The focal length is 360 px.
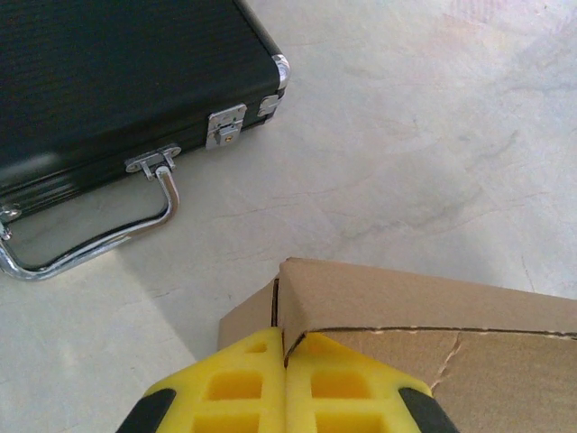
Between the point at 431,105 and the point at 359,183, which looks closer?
the point at 359,183

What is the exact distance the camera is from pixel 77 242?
0.716 feet

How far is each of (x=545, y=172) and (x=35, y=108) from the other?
429 mm

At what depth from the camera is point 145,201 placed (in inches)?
9.35

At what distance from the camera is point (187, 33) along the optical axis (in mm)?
214

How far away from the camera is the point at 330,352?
0.077 meters

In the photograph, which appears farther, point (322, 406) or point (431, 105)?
point (431, 105)

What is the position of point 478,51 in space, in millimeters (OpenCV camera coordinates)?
(219, -186, 393)

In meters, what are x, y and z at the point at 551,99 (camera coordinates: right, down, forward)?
(0.305, -0.134, 0.399)

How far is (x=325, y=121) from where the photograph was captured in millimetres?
303

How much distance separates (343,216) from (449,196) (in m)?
0.108

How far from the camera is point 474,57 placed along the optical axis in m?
0.388

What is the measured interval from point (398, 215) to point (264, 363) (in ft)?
0.790

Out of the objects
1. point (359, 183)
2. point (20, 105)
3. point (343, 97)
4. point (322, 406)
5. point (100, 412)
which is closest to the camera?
point (322, 406)

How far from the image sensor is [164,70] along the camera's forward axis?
0.201 metres

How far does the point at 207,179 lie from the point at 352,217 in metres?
0.114

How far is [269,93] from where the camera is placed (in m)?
0.232

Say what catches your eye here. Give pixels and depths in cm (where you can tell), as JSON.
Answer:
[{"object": "cardboard wall", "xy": [424, 307]}, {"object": "chrome handle", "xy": [99, 238], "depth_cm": 21.3}]
